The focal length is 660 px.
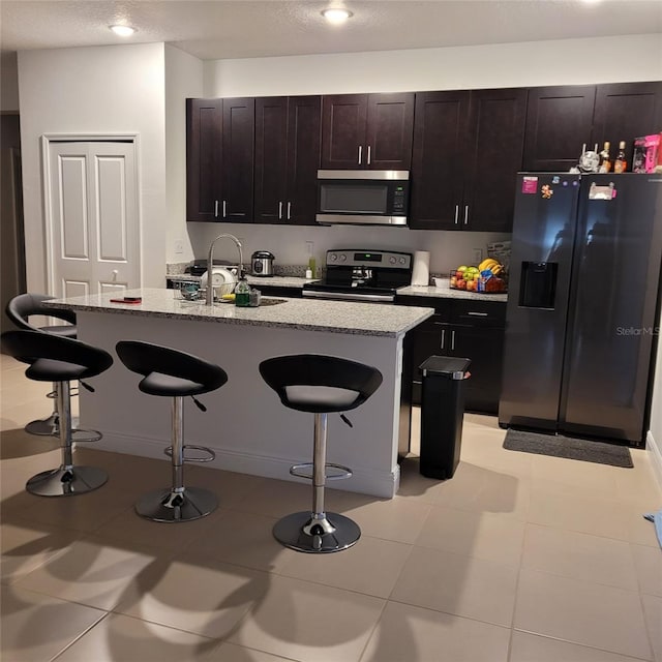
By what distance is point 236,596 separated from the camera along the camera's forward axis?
2.49 metres

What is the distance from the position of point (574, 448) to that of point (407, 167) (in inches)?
97.0

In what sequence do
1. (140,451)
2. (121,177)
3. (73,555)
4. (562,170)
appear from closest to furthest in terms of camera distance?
(73,555) < (140,451) < (562,170) < (121,177)

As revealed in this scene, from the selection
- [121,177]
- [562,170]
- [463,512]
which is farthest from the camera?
[121,177]

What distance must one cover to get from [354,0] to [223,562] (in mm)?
3470

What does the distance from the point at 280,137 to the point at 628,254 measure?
290 centimetres

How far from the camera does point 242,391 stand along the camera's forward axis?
3.64 m

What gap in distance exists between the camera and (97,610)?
2373 millimetres

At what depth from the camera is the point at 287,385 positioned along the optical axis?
2.73 m

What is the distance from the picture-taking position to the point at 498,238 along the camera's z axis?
5.32m

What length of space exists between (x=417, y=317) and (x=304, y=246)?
266 centimetres

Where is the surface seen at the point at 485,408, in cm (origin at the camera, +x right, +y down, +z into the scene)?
(118, 59, 498)

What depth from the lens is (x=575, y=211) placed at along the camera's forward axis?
14.1 ft

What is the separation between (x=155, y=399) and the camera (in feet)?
12.6

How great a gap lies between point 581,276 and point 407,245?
5.54ft

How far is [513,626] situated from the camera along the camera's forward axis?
2.36 m

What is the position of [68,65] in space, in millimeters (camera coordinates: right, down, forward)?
(-2281, -2308, 5703)

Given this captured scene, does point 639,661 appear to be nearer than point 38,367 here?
Yes

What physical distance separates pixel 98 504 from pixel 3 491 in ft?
1.76

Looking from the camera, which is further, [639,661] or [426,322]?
[426,322]

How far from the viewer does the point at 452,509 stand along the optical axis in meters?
3.31

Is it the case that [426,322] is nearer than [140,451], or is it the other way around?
[140,451]

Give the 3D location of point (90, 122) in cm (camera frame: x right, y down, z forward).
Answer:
(-209, -181, 570)
